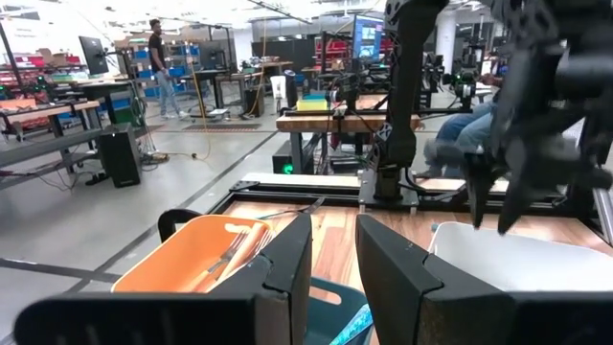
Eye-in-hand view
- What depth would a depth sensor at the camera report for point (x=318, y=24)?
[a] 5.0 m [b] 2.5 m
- [a]
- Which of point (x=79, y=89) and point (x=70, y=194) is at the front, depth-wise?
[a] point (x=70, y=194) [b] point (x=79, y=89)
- [a]
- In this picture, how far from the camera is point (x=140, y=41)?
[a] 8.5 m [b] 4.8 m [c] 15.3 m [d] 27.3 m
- [b]
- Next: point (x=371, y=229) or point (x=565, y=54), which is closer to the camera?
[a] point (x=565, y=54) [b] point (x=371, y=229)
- [b]
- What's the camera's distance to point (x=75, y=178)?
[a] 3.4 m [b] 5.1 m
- [a]
